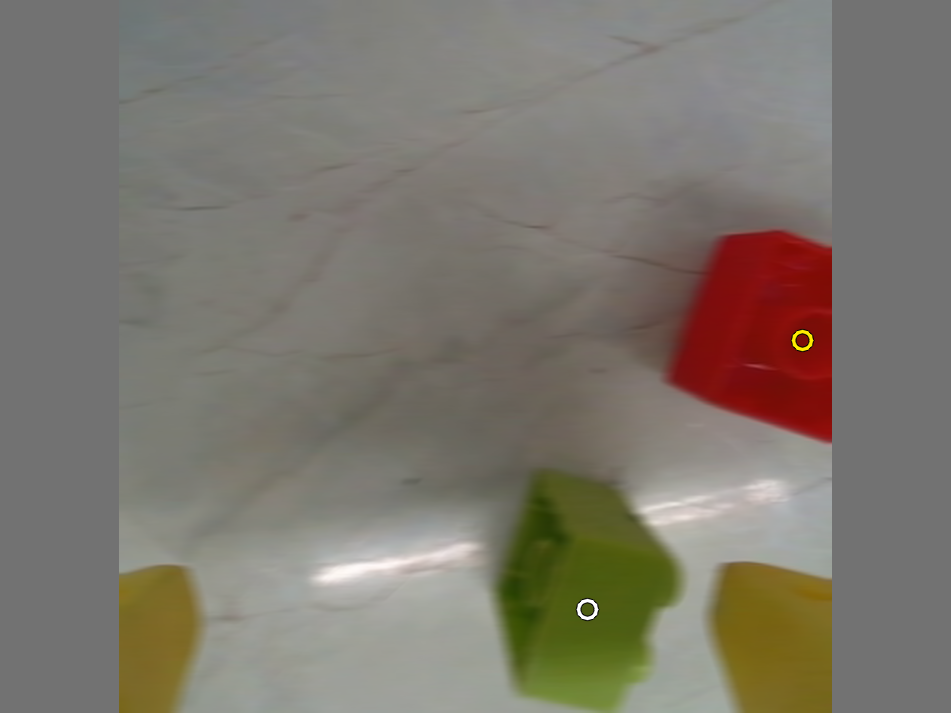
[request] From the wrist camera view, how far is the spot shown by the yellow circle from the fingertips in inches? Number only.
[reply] 3.0
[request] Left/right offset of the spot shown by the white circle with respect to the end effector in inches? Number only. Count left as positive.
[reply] -0.9
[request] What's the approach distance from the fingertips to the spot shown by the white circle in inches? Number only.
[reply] 0.2
